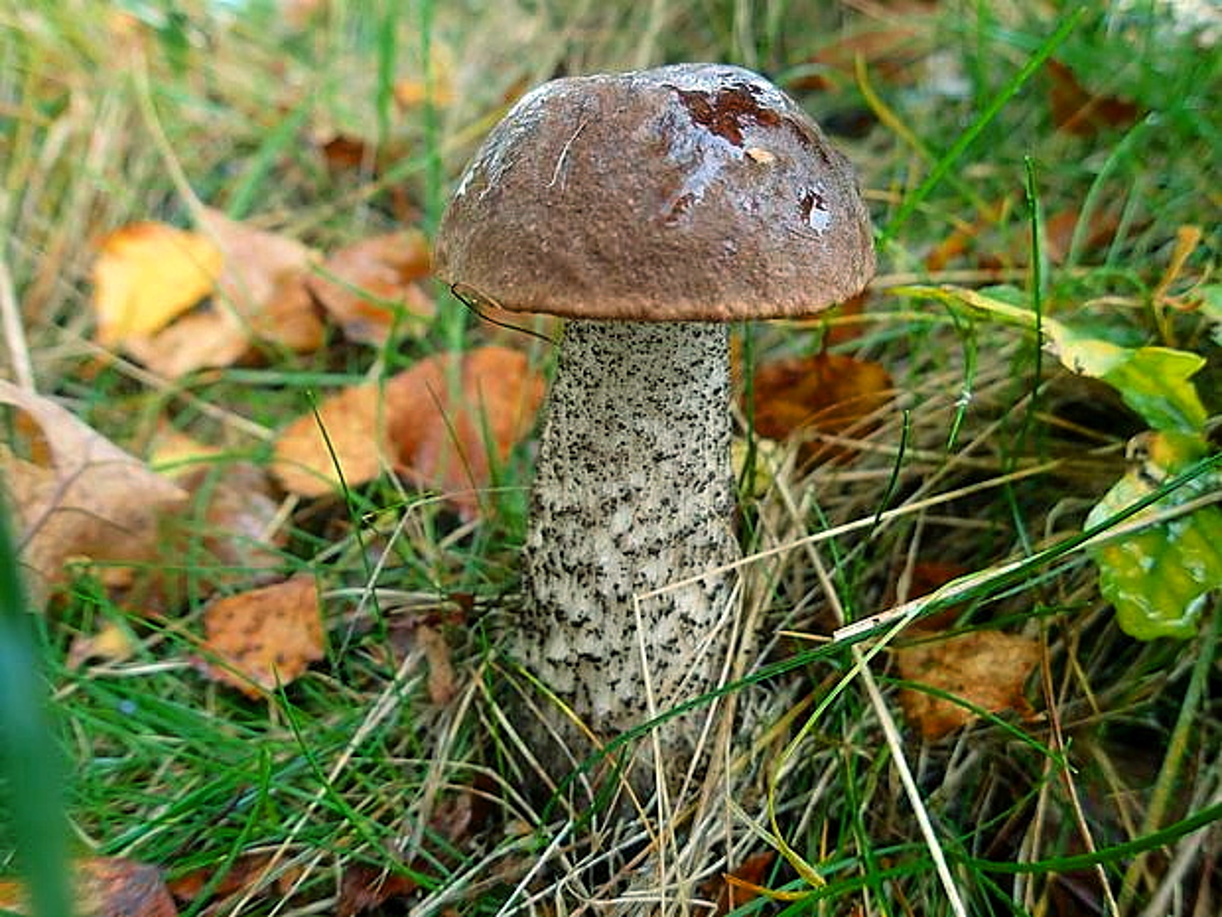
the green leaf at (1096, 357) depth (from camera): 277 mm
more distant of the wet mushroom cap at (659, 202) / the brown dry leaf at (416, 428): the brown dry leaf
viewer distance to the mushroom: 260 mm
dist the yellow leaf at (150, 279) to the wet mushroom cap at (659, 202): 226 mm
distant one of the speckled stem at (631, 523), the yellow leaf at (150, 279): the yellow leaf
